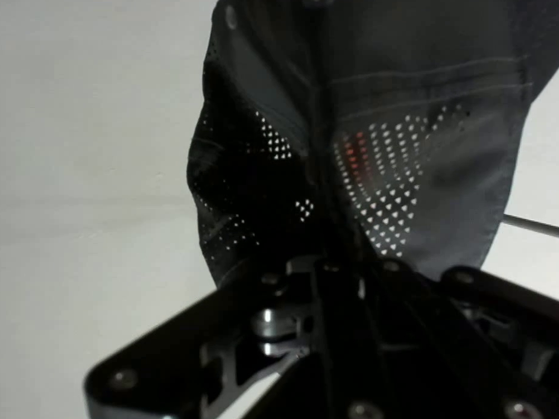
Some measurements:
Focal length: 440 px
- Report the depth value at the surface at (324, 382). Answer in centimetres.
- 8.0 centimetres
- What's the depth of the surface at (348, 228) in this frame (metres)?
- 0.165 metres
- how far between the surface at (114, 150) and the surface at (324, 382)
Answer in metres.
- 0.750 metres
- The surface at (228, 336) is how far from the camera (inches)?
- 4.0 inches
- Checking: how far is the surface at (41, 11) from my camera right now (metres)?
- 0.795 metres
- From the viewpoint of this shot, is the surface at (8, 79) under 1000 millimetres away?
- yep
